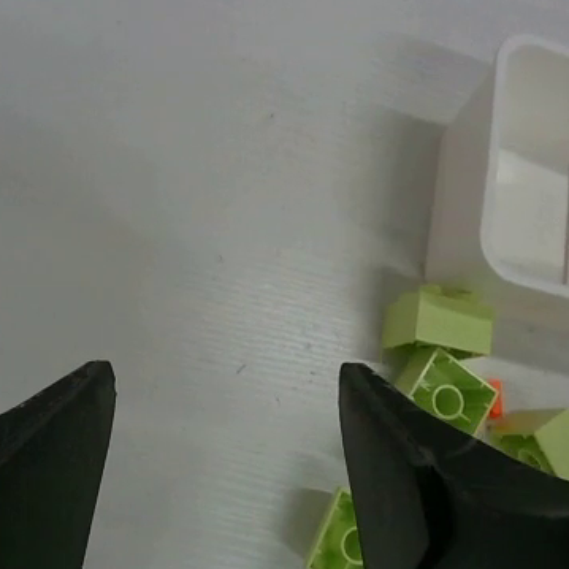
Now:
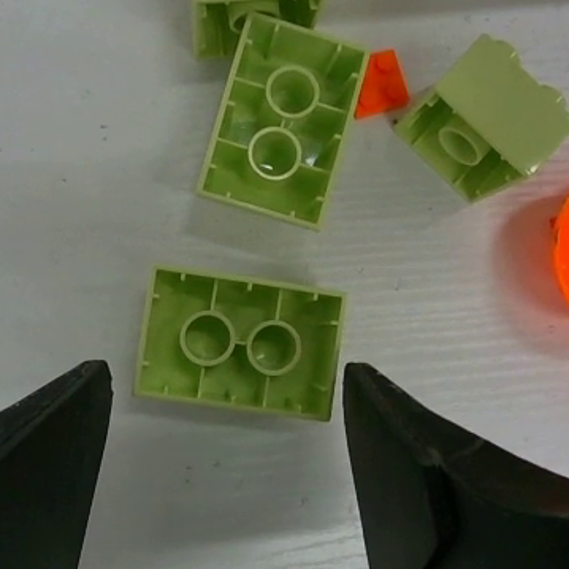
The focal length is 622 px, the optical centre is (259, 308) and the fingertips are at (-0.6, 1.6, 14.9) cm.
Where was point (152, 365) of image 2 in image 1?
[322, 554]
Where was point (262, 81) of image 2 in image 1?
[432, 389]
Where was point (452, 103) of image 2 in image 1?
[537, 439]
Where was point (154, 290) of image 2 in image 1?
[336, 504]
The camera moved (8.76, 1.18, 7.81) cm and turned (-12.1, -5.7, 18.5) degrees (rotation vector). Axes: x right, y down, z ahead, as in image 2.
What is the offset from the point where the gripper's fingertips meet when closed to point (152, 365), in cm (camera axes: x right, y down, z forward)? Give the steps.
In image 1: (322, 554)
Lens distortion: small
With the camera's turn undone = (322, 554) rotated by (12.1, 5.7, -18.5) degrees = (432, 377)
Parallax in x = 432 − 152 = 280 px
Pixels from centre = 432 − 259 = 173 px
Depth = (focal length × move right − pixels from centre × move ahead) ÷ parallax = (622 × 8.76 − 173 × 7.81) ÷ 280 = (5448.72 − 1351.13) ÷ 280 = 4097.59 ÷ 280 = 14.6 cm
Right of the camera = (x − centre x) × depth ÷ focal length = (152 − 259) × 14.6 ÷ 622 = -2.5 cm
Down from the camera = (y − centre y) × depth ÷ focal length = (365 − 308) × 14.6 ÷ 622 = 1.3 cm
From the fingertips = (right, down, depth) − fingertips = (-2.5, 1.3, 14.6) − (-0.6, 1.6, 14.9) = (-1.9, -0.3, -0.3) cm
Is that point where the fingertips would close? yes
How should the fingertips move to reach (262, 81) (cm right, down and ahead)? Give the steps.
In image 1: (432, 389)
Lens distortion: small
With the camera's turn undone = (432, 389) rotated by (12.1, 5.7, -18.5) degrees = (497, 188)
Parallax in x = 497 − 262 = 235 px
Pixels from centre = 497 − 259 = 238 px
Depth = (focal length × move right − pixels from centre × move ahead) ÷ parallax = (622 × 8.76 − 238 × 7.81) ÷ 235 = (5448.72 − 1858.78) ÷ 235 = 3589.94 ÷ 235 = 15.3 cm
Right of the camera = (x − centre x) × depth ÷ focal length = (262 − 259) × 15.3 ÷ 622 = 0.1 cm
Down from the camera = (y − centre y) × depth ÷ focal length = (81 − 308) × 15.3 ÷ 622 = -5.6 cm
From the fingertips = (right, down, depth) − fingertips = (0.1, -5.6, 15.3) − (-0.6, 1.6, 14.9) = (0.7, -7.2, 0.4) cm
Is that point where the fingertips would close? no
